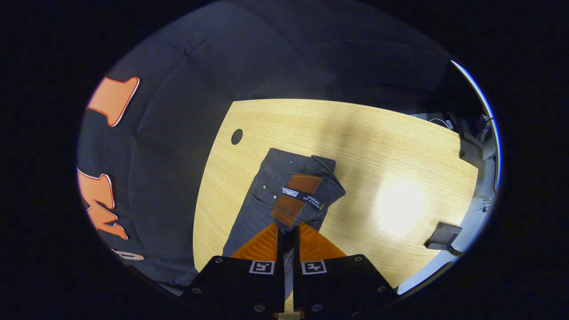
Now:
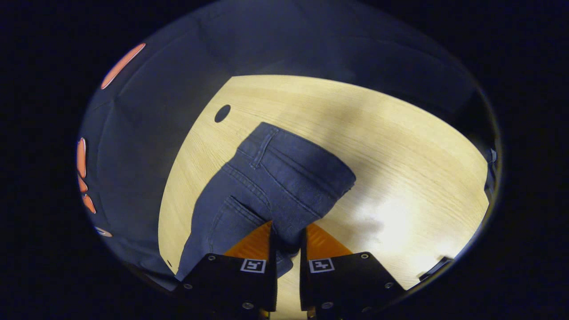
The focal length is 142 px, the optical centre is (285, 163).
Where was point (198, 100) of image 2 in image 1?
[212, 127]
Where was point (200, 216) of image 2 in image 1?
[239, 216]
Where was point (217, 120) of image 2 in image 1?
[233, 142]
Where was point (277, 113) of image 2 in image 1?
[283, 133]
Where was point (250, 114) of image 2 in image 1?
[260, 135]
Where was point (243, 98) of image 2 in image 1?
[251, 122]
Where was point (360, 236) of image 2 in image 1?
[352, 206]
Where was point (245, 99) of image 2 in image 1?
[252, 123]
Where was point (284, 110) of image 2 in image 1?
[285, 130]
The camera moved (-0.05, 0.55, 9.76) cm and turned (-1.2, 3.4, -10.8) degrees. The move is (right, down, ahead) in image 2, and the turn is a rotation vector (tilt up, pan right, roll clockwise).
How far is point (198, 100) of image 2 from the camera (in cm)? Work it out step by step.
In image 1: (212, 127)
Lens distortion: too large to triangulate
Depth ≈ 30.0 cm
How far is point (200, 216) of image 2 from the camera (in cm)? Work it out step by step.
In image 1: (239, 216)
Lens distortion: too large to triangulate
Depth ≈ 20.8 cm
